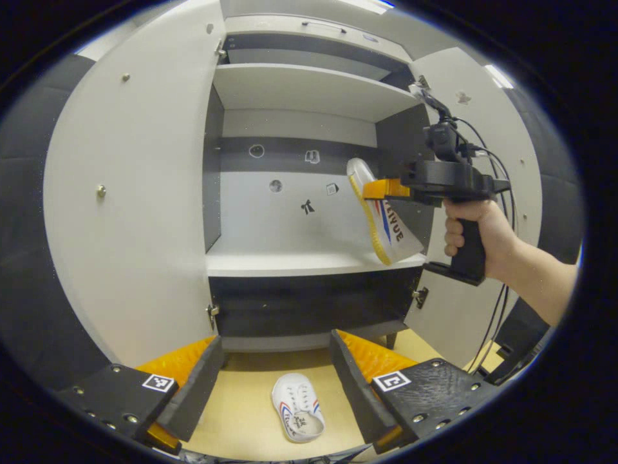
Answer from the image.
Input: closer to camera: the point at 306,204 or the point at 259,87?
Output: point at 259,87
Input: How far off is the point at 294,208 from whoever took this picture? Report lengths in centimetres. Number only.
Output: 61.1
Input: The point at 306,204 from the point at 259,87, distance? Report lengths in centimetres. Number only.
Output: 41.0
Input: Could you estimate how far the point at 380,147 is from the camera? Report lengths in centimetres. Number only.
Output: 62.0
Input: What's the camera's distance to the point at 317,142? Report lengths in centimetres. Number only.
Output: 57.5
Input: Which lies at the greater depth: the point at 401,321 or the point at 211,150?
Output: point at 401,321
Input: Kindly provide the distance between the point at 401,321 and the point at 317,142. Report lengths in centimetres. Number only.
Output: 63.4
